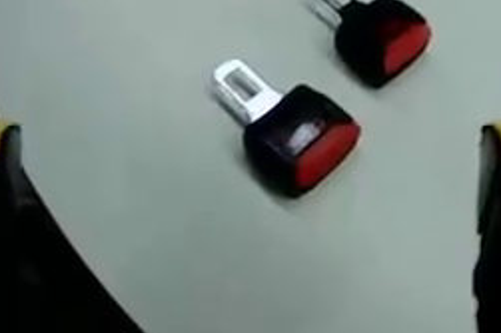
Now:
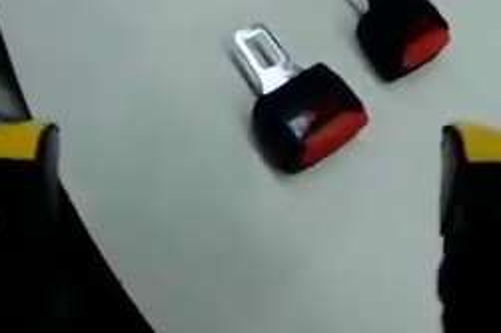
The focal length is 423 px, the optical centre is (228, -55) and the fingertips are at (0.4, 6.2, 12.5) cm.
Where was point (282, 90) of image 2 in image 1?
[268, 117]
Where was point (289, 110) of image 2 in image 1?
[279, 136]
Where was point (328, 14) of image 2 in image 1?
[303, 36]
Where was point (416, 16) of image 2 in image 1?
[390, 19]
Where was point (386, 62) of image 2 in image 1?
[369, 70]
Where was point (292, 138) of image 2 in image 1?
[287, 162]
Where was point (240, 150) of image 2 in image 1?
[236, 182]
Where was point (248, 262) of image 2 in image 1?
[265, 290]
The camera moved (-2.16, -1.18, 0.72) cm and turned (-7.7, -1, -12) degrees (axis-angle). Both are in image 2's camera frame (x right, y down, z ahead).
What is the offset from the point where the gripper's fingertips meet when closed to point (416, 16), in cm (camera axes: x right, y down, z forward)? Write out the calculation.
Match in image 1: (390, 19)
Lens distortion: too large to triangulate
Estimated depth ≈ 23.8 cm
Right of the camera ≈ 11.4 cm
Down from the camera ≈ 4.4 cm
From the fingertips = (right, down, depth) - fingertips = (11.4, 4.4, 23.8) - (0.4, 6.2, 12.5) = (11.0, -1.8, 11.3) cm
Between the fingers? no
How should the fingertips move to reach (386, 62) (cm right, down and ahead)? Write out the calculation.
Match in image 1: (369, 70)
Lens distortion: too large to triangulate
Estimated depth ≈ 23.6 cm
Right of the camera ≈ 9.5 cm
Down from the camera ≈ 7.1 cm
From the fingertips = (right, down, depth) - fingertips = (9.5, 7.1, 23.6) - (0.4, 6.2, 12.5) = (9.1, 0.9, 11.1) cm
Between the fingers? no
